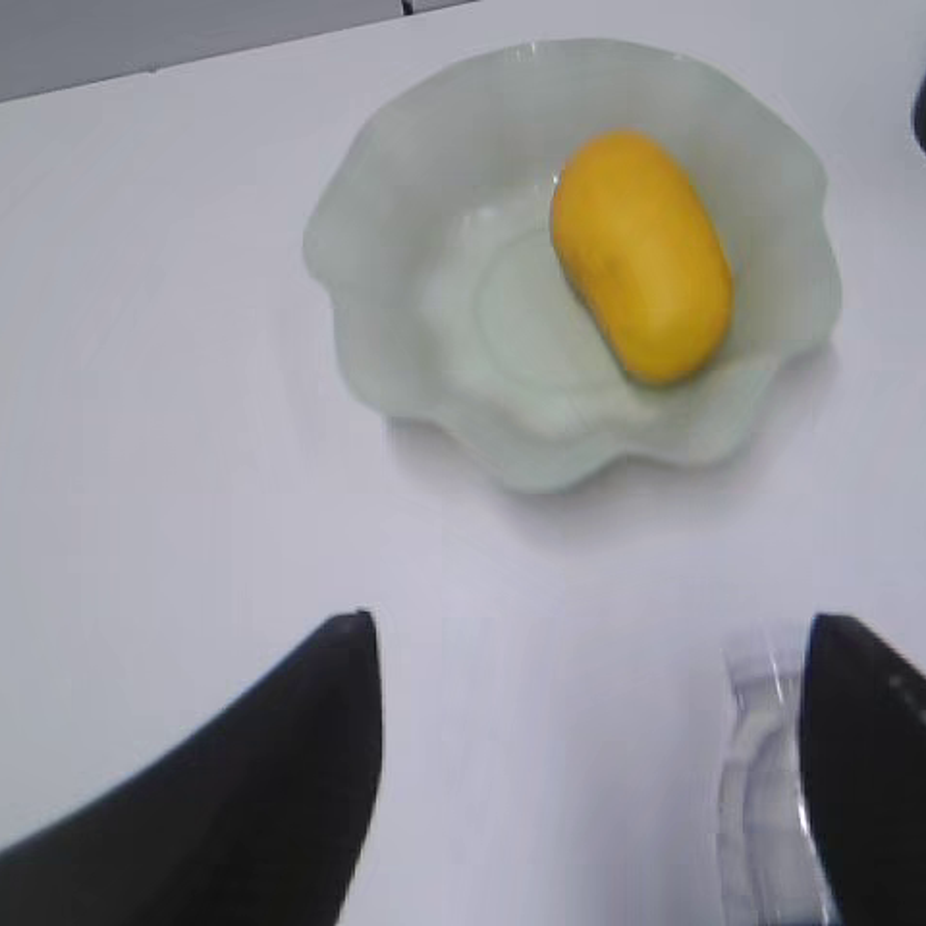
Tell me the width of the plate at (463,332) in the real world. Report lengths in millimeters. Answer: I'd put it at 191 mm.
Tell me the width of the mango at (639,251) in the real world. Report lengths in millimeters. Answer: I'd put it at 59 mm.
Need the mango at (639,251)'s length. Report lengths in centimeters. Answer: It measures roughly 10.4 cm.
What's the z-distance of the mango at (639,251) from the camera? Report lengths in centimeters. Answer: Roughly 36.5 cm.
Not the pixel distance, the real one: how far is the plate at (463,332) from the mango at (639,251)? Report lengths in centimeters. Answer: Close to 9.2 cm.
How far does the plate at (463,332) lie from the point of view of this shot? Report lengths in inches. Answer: About 16.3 in.
